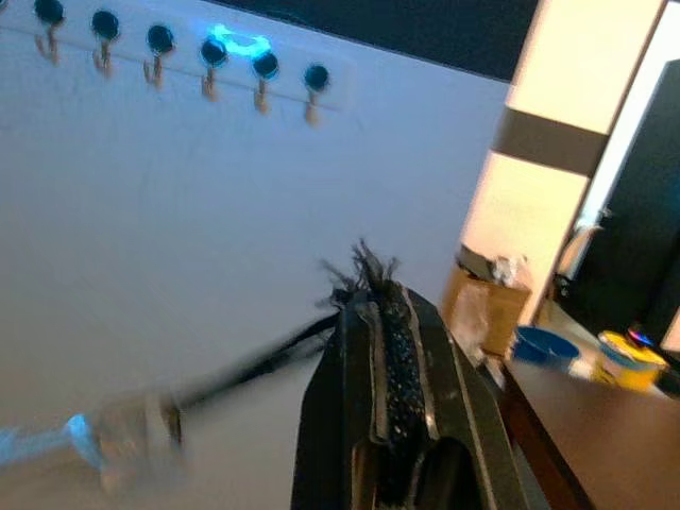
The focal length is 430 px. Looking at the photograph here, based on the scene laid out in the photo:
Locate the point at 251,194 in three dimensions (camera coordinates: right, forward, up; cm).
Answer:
(-8.4, 40.8, 5.2)

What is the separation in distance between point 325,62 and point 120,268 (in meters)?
0.273

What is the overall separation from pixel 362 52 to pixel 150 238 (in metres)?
0.263

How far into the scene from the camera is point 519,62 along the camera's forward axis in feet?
1.322

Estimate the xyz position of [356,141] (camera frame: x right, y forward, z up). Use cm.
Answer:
(1.5, 40.5, 10.2)

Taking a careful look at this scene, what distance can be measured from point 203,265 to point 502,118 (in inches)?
12.66

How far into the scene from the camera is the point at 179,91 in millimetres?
381

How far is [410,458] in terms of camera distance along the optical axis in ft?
0.225

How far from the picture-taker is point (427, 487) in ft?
0.226

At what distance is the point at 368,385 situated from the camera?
0.075m

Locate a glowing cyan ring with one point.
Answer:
[240, 43]

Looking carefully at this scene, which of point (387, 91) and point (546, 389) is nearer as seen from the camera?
point (387, 91)

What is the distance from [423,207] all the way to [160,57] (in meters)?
0.271

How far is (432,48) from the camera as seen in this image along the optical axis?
392 mm

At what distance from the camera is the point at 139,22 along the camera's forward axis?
366 mm

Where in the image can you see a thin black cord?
[266, 360]

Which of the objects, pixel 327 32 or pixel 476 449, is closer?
pixel 476 449

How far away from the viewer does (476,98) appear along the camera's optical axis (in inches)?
16.03

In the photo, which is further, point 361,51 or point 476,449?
point 361,51
